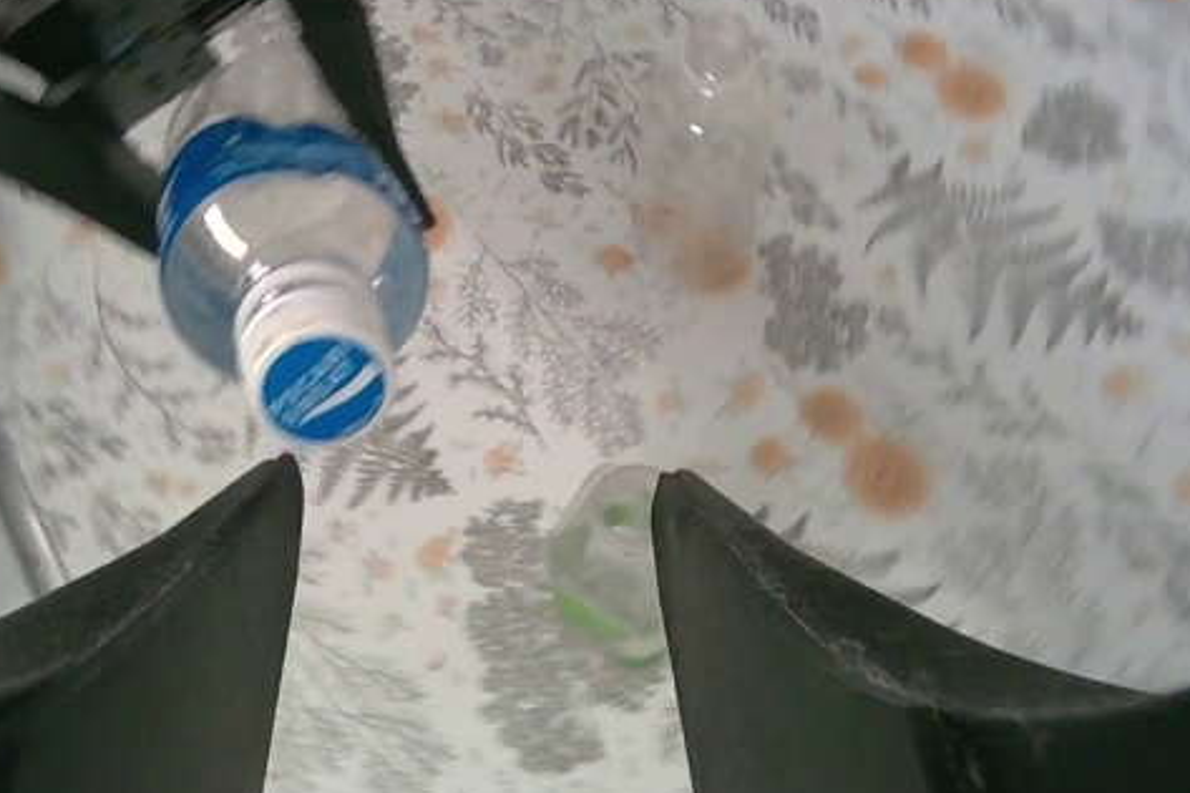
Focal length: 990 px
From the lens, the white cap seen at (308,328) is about 0.188 m away.
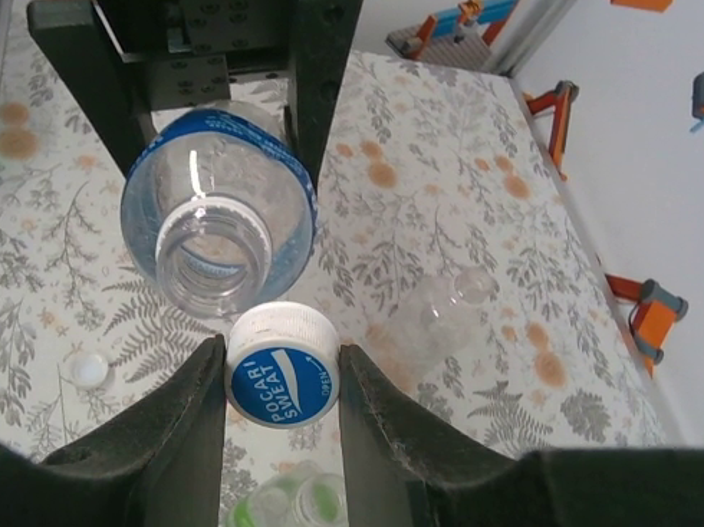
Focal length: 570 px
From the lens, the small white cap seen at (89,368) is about 0.465 m away.
